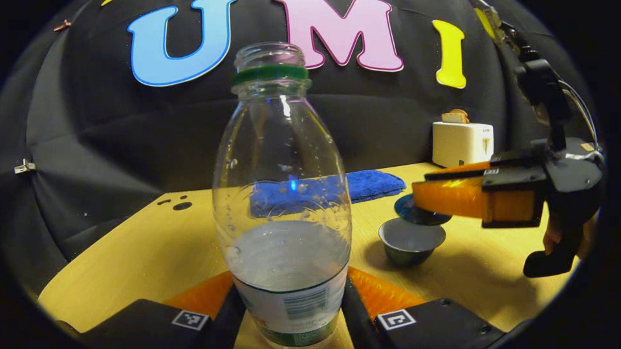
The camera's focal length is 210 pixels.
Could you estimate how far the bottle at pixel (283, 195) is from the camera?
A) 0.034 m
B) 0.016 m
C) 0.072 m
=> C)
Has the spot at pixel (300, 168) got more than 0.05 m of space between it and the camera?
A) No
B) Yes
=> B)
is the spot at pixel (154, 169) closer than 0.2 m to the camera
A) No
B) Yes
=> A)
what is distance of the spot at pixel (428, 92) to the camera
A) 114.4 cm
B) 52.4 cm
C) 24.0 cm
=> B)
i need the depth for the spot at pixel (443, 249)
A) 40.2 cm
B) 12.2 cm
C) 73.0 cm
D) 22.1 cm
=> D)
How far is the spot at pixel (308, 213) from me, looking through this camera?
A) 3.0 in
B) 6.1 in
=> A)
